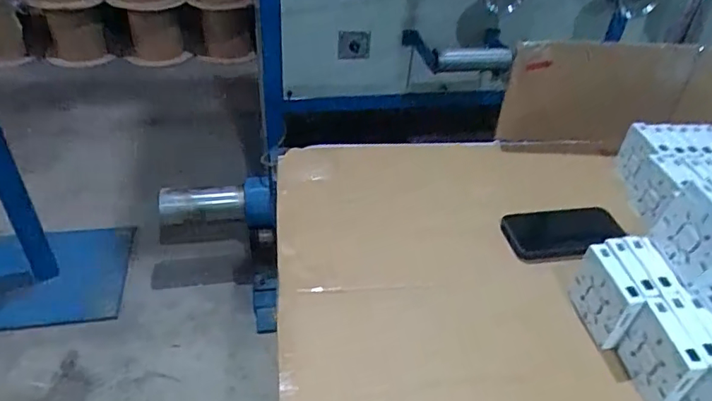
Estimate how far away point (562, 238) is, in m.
0.744
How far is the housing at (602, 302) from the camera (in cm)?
61.7
